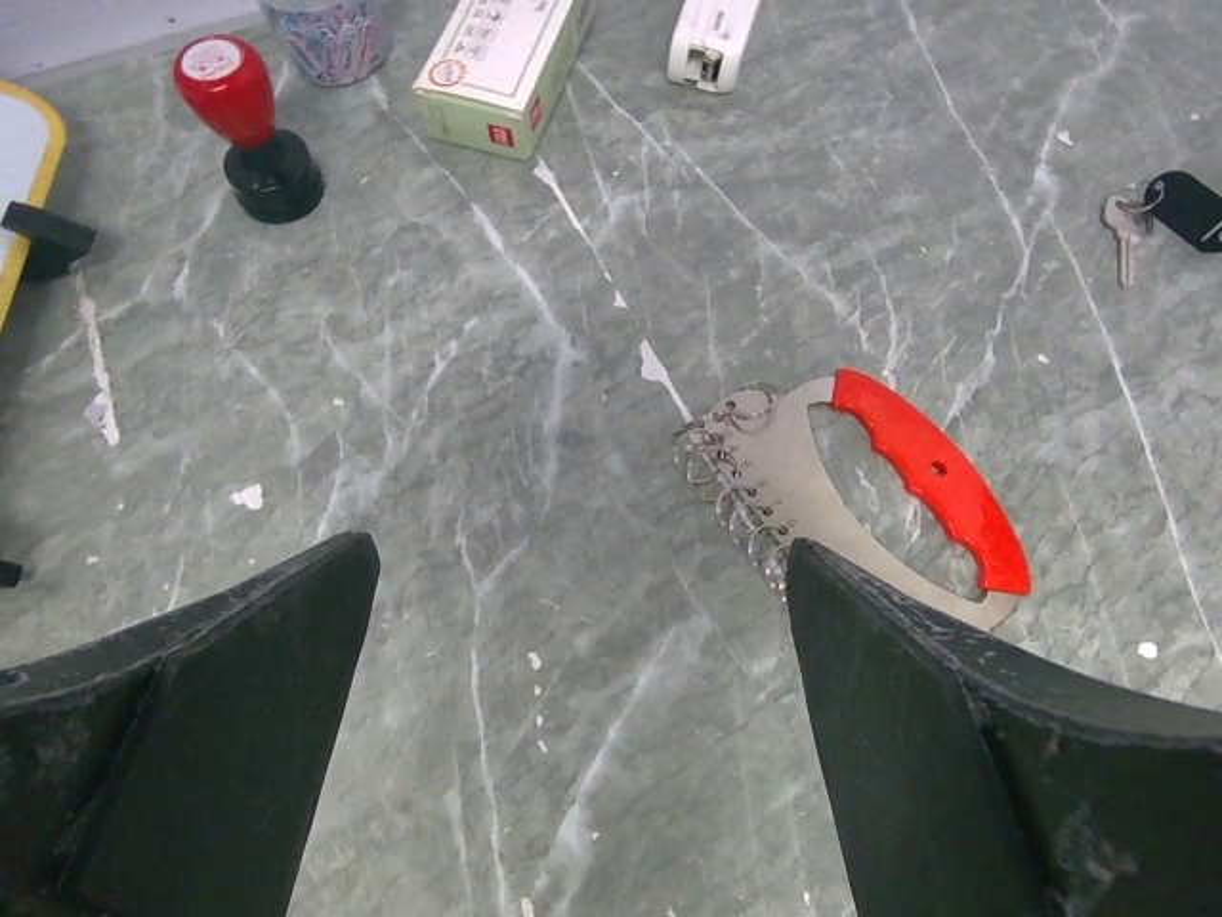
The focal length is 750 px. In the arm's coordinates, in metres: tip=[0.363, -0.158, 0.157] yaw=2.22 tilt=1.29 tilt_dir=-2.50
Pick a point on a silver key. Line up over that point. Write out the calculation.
Silver key: at (1121, 218)
Where the gripper would land: (607, 670)
Offset right in the image ≈ 0.254 m
Offset up in the image ≈ 0.220 m
Image right, in the arm's axes = (cos(yaw), sin(yaw)) = (cos(2.22), sin(2.22)) = (-0.605, 0.797)
Image up, in the arm's axes = (-sin(yaw), cos(yaw)) = (-0.797, -0.605)
Move = offset right × image right + offset up × image up = 0.254 × (-0.605, 0.797) + 0.220 × (-0.797, -0.605) = (-0.329, 0.069) m
New position = tip + move = (0.363, -0.158) + (-0.329, 0.069) = (0.034, -0.089) m
Length of the move = √((-0.329)² + 0.069²) = 0.336 m
Lined up to begin with (within 0.02 m)? 0.336 ≥ 0.02, so no
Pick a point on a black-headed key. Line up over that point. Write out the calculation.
Black-headed key: at (1180, 201)
Where the gripper would land: (607, 670)
Offset right in the image ≈ 0.280 m
Offset up in the image ≈ 0.225 m
Image right, in the arm's axes = (cos(yaw), sin(yaw)) = (cos(2.22), sin(2.22)) = (-0.605, 0.797)
Image up, in the arm's axes = (-sin(yaw), cos(yaw)) = (-0.797, -0.605)
Move = offset right × image right + offset up × image up = 0.280 × (-0.605, 0.797) + 0.225 × (-0.797, -0.605) = (-0.349, 0.087) m
New position = tip + move = (0.363, -0.158) + (-0.349, 0.087) = (0.014, -0.071) m
Length of the move = √((-0.349)² + 0.087²) = 0.360 m
Lined up to begin with (within 0.02 m)? 0.360 ≥ 0.02, so no
